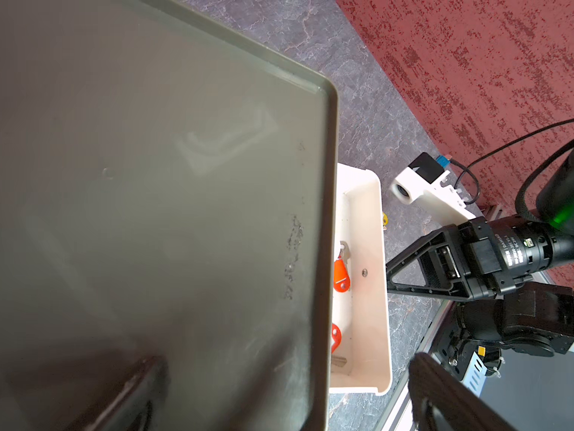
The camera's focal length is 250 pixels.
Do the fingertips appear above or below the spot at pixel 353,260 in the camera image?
below

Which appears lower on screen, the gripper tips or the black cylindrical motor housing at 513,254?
the gripper tips

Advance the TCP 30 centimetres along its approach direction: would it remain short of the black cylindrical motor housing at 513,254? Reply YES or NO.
NO

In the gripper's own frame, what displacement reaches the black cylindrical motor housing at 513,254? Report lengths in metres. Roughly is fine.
right 0.21; down 0.04; forward 0.13

